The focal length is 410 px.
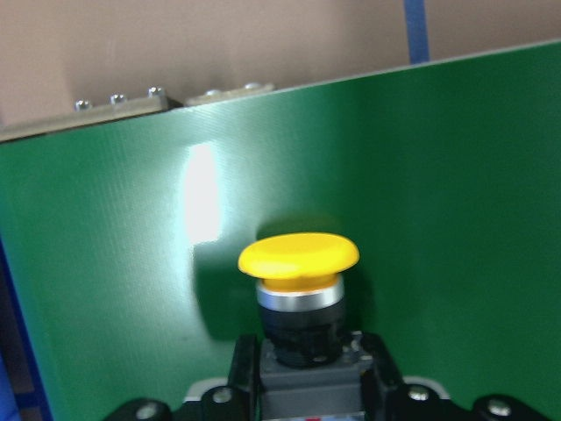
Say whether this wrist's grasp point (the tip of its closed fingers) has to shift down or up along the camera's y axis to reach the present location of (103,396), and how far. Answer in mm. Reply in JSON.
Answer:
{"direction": "down", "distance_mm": 19}

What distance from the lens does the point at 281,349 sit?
0.447ft

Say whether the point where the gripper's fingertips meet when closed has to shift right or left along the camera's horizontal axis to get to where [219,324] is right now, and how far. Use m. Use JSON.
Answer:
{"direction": "left", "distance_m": 0.038}

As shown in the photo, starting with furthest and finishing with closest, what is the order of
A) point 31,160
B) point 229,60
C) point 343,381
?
point 229,60 > point 31,160 > point 343,381

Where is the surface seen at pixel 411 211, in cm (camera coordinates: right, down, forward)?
(4.9, 0.0, 15.4)

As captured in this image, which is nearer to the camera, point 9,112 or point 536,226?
point 536,226

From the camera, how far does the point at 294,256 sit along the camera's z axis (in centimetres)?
13.5

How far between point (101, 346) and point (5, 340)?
117 millimetres

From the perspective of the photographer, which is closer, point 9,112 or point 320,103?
point 320,103

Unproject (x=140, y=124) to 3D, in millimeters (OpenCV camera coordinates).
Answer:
(-52, -32, 149)

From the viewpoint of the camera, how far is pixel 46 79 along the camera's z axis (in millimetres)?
214

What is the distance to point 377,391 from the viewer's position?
0.126 meters

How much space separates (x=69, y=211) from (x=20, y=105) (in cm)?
10.1

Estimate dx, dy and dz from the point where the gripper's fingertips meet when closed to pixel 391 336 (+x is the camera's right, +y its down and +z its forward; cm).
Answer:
(3.1, -0.8, 0.1)

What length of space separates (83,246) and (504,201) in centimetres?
16.2

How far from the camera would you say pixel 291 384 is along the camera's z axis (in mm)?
132

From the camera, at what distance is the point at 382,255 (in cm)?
15.7

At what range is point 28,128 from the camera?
0.149m

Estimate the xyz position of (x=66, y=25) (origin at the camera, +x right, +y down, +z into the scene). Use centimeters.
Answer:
(-11.2, -9.6, 21.0)

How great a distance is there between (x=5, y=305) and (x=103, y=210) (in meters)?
0.134

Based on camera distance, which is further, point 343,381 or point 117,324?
point 117,324

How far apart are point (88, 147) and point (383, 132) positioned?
10.9 centimetres

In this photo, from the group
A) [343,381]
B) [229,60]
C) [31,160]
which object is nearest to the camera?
[343,381]

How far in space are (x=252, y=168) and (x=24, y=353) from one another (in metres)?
0.193

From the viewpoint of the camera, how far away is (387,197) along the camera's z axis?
153mm

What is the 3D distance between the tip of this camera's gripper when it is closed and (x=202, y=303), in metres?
0.049

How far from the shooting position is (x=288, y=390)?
13.3 cm
